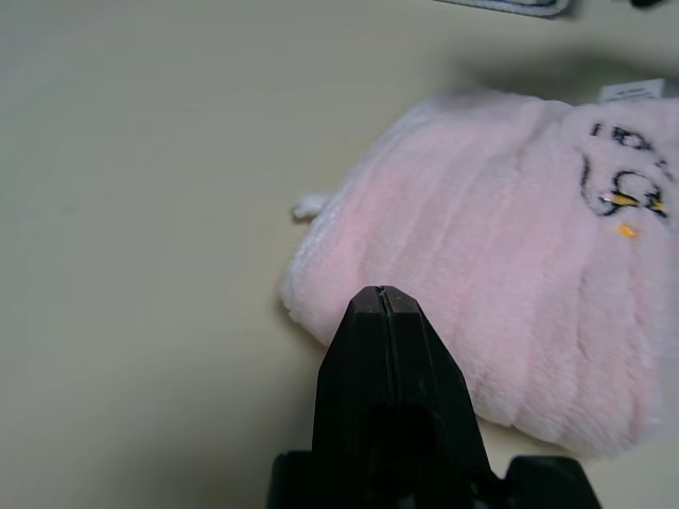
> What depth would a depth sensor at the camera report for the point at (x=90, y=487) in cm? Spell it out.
Thirteen centimetres.
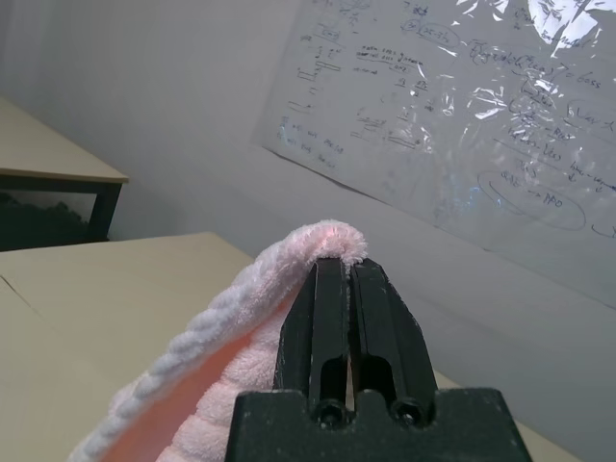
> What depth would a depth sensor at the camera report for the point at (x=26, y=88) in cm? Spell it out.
Two hundred twelve centimetres.
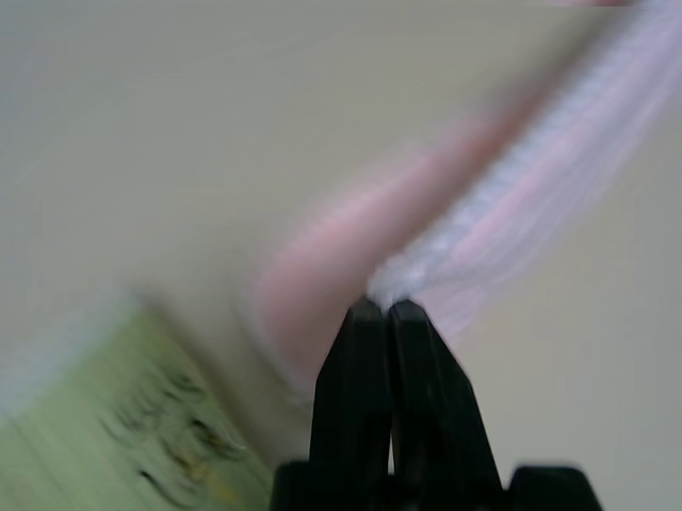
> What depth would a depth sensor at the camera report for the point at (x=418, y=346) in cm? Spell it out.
Nine centimetres.
